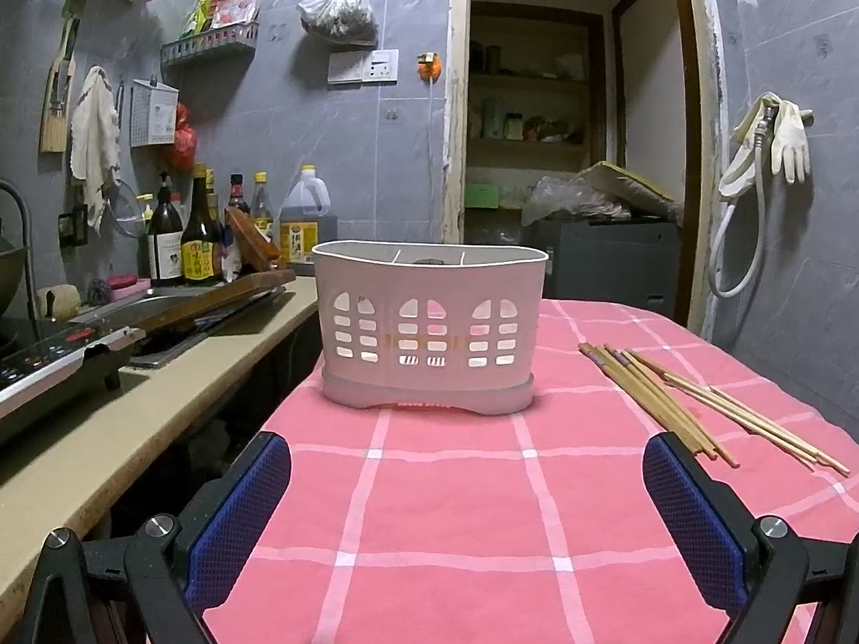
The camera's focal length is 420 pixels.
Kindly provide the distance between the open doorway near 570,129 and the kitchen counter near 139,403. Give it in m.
2.338 m

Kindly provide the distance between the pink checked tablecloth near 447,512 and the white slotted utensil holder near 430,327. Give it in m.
0.142 m

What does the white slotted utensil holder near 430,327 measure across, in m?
0.176 m

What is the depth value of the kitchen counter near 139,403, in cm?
29.1 cm

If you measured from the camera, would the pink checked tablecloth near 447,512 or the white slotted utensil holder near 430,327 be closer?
The pink checked tablecloth

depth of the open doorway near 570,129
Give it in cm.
213.4 cm

